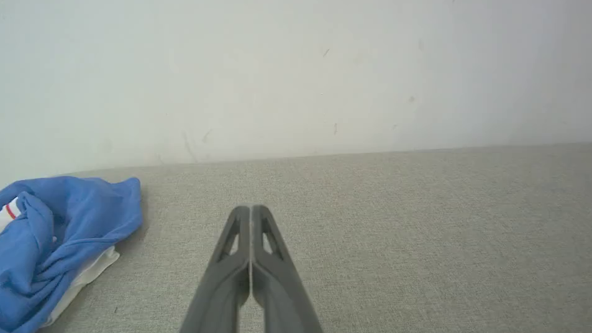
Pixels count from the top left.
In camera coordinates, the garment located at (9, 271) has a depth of 7.6 inches.
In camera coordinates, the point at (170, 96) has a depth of 19.3 inches.
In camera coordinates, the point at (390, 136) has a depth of 23.2 inches.
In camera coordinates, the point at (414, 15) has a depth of 18.7 inches.
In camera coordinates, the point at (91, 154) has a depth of 20.8 inches.
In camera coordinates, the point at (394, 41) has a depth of 19.4 inches.
